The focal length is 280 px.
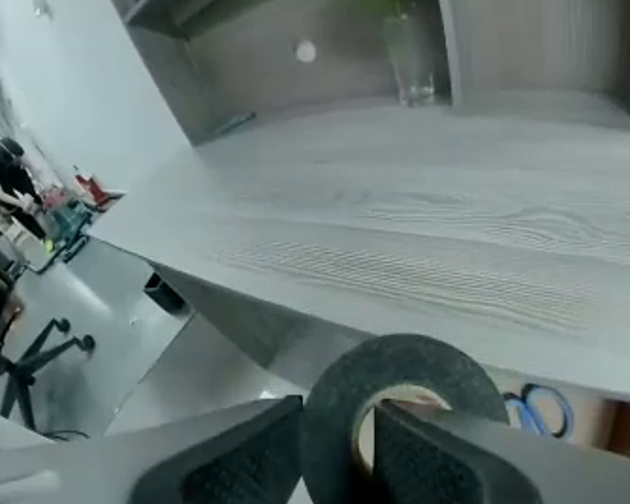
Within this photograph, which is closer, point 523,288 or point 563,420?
point 523,288

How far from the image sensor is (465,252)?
0.588 feet

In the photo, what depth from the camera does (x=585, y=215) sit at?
159 millimetres

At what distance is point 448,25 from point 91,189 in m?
3.192

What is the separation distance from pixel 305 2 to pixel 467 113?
0.365 metres

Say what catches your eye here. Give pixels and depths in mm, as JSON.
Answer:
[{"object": "black tape roll", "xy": [401, 363], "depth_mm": 102}]

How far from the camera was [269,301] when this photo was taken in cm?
21.4

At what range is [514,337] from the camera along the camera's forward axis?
0.129m

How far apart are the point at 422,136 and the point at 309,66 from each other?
348mm

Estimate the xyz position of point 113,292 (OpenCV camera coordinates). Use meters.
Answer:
(-1.000, 0.194, 1.259)

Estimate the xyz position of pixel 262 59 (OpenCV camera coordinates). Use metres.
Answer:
(-0.121, -0.423, 0.557)

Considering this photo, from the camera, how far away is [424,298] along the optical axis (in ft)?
0.553

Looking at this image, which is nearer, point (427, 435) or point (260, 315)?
point (427, 435)

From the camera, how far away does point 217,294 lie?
2.572ft

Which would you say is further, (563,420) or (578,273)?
(563,420)

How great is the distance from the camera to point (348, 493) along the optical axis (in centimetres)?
8.8

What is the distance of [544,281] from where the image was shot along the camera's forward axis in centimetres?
14.2

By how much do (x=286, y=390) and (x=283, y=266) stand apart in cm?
81.9
